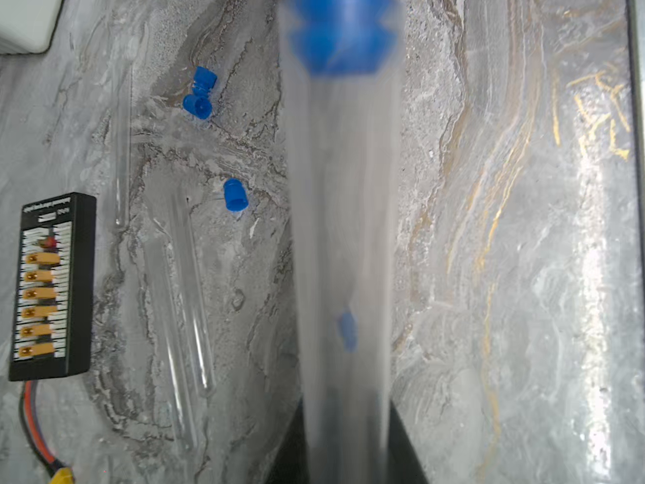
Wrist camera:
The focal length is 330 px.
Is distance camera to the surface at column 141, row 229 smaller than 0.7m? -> Yep.
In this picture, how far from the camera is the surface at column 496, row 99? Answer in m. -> Approx. 0.197m.
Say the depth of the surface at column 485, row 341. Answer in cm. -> Approx. 18.8cm.
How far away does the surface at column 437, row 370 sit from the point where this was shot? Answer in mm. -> Approx. 197mm.
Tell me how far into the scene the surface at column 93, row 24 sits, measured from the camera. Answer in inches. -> Approx. 14.1in.
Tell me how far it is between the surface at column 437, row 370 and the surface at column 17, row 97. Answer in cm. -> Approx. 50.5cm.
